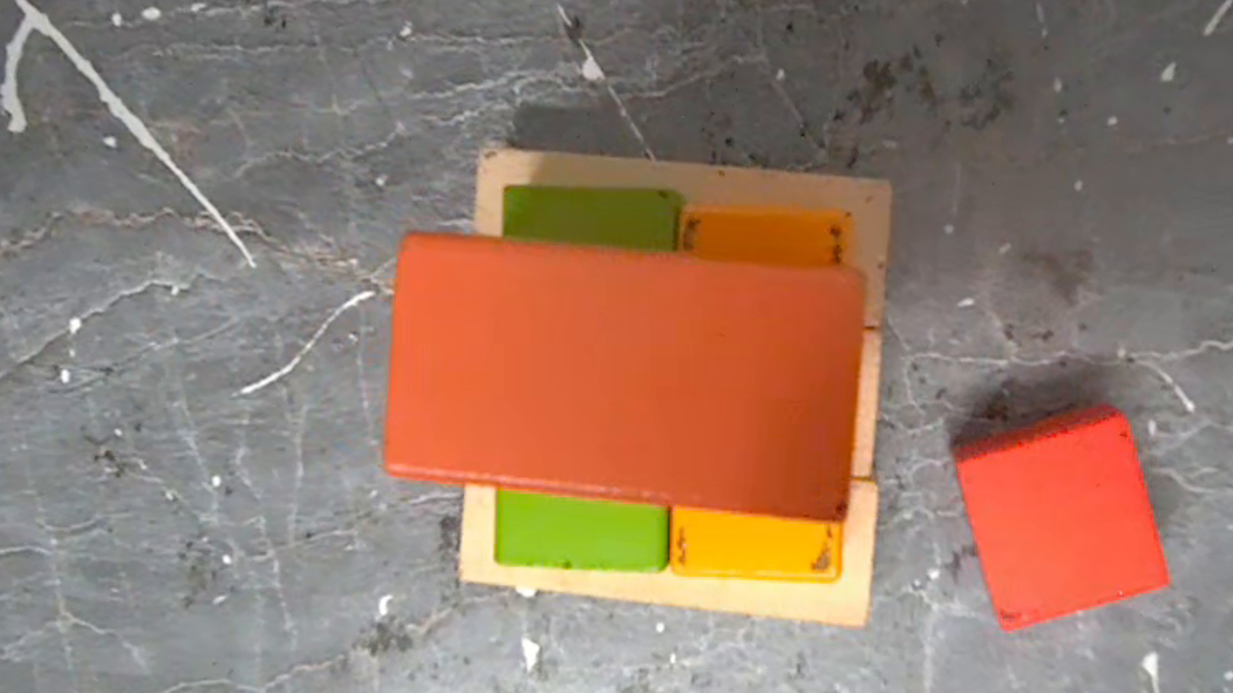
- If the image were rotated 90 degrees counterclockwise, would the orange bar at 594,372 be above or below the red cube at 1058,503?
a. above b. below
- b
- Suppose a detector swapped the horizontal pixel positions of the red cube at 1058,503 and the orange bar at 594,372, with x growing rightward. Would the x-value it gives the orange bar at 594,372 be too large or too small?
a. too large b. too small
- a
